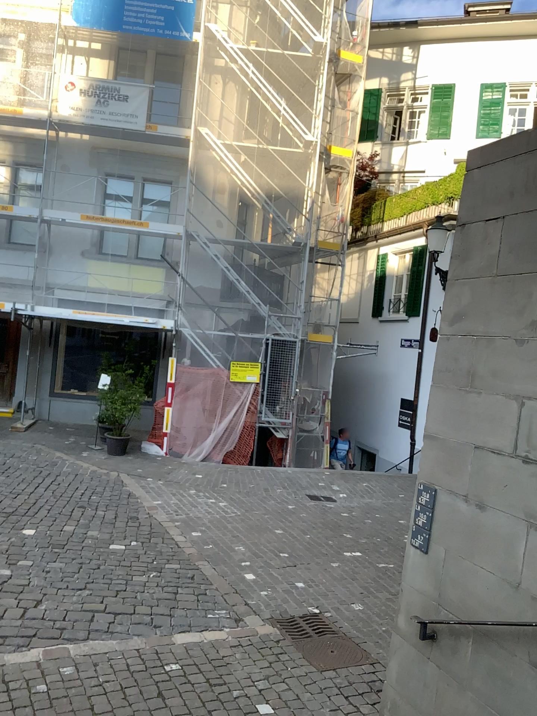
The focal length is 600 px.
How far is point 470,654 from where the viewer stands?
287 cm

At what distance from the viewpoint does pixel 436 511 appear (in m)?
3.22

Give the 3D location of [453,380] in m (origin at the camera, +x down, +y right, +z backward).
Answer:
(0.16, 1.00, -3.21)

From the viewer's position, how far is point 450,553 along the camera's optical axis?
121 inches

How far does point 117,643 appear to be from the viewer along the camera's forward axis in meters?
4.43

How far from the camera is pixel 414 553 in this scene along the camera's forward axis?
337cm

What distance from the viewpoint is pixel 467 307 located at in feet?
10.5

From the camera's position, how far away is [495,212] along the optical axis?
3.06 metres

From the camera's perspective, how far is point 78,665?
4.09 metres

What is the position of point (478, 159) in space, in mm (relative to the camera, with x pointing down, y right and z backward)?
(-1015, 1122, -3184)

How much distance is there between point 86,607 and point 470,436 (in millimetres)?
3536

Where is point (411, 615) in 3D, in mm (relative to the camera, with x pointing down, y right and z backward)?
(1470, 797, -3316)

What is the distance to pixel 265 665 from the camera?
14.1 ft

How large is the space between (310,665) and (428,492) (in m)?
1.93
